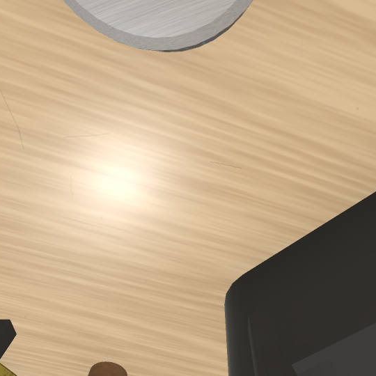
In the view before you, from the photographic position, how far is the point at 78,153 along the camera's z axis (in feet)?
0.530

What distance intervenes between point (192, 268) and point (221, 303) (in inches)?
1.39

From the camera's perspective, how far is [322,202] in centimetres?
16.3

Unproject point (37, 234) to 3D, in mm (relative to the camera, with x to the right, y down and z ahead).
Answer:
(-90, 28, 185)

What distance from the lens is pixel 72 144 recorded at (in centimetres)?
16.0

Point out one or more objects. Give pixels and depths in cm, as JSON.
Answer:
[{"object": "bin", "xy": [365, 285], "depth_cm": 12.2}]

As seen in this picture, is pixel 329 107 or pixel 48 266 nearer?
pixel 329 107

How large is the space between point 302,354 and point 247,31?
0.142 m

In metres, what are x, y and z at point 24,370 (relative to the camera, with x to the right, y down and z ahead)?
(-0.125, 0.141, 0.237)

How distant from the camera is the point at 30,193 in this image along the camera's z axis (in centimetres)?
17.3

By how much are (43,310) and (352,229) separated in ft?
0.671

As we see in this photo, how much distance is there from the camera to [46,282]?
199 millimetres

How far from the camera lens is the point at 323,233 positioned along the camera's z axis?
6.40 inches

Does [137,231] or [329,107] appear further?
[137,231]

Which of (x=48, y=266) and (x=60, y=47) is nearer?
(x=60, y=47)

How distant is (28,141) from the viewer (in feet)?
0.528

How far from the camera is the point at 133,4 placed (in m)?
0.101

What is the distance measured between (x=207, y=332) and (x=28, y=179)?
15.4 cm
